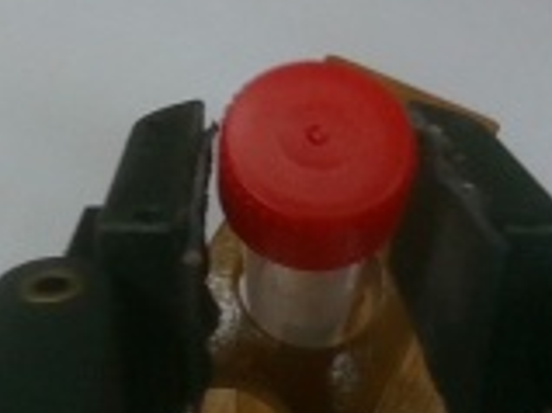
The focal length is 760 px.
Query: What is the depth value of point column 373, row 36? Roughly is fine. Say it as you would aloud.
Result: Twenty-seven centimetres.
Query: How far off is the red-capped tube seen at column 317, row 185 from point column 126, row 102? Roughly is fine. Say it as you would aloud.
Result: Nineteen centimetres.
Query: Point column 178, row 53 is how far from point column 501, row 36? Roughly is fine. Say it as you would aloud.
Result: Eleven centimetres.
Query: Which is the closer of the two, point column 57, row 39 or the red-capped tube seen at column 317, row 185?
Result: The red-capped tube seen at column 317, row 185.
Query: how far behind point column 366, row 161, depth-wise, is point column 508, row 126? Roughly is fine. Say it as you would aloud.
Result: Eighteen centimetres.
